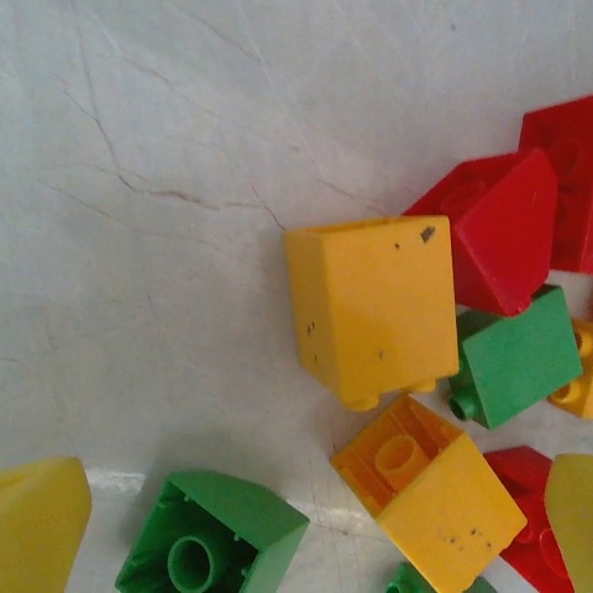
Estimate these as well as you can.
(1) If the photo is rotated 90 degrees clockwise, which ends up farther right: the red block at <497, 200> or the green lego at <521, 357>?
Options: the green lego | the red block
Solution: the red block
(2) Drawing a vertical divider line midway between the red block at <497, 200> and the yellow brick at <371, 281>, which side of it is the red block at <497, 200> on, right or left?
Options: right | left
Solution: right
(3) Mirror the photo across its vertical centre line. From the yellow brick at <371, 281>, which way is the green lego at <521, 357> now, left or right?
Options: left | right
Solution: left
(4) Panning which way, left or right, would be sensible if you want the red block at <497, 200> centred in the shot?
Options: right | left
Solution: right
